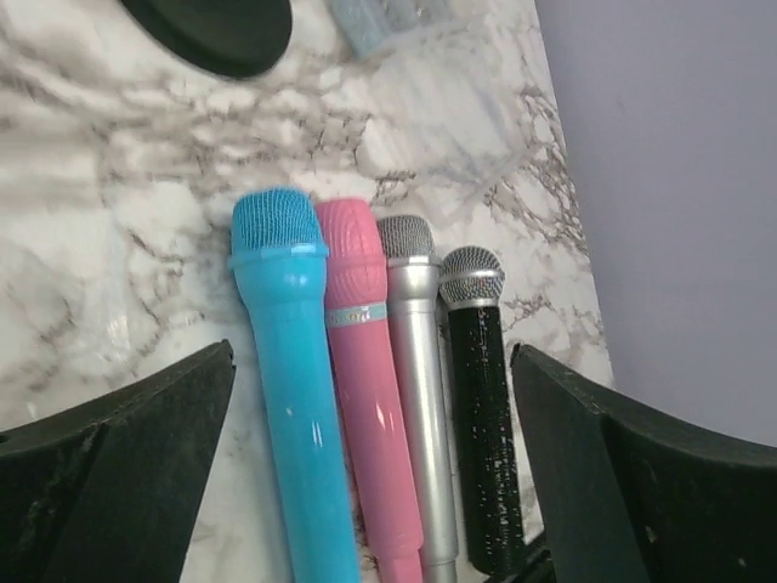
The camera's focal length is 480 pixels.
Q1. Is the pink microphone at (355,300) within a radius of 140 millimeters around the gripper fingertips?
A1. yes

